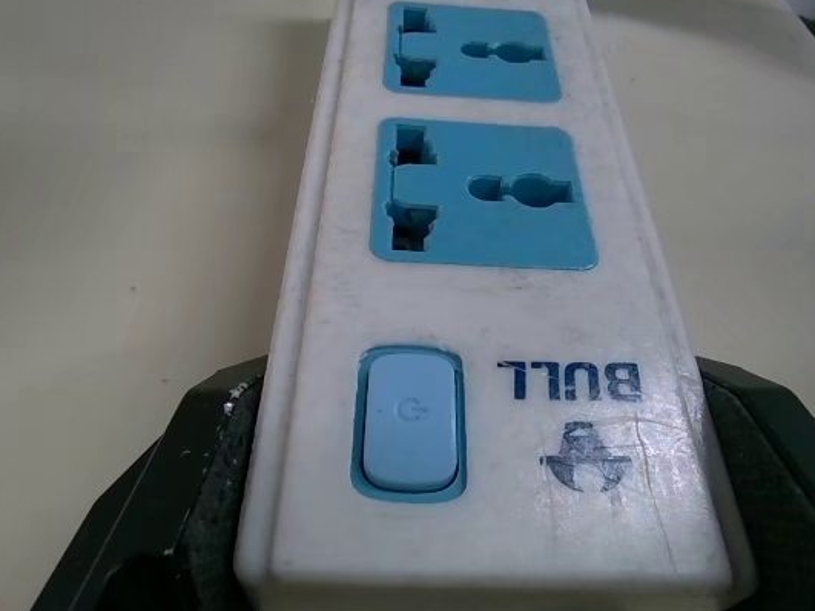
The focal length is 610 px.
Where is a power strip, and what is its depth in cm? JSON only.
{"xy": [488, 462], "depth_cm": 6.9}
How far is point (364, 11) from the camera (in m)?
0.127
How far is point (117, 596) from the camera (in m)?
0.055
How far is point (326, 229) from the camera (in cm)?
8.9
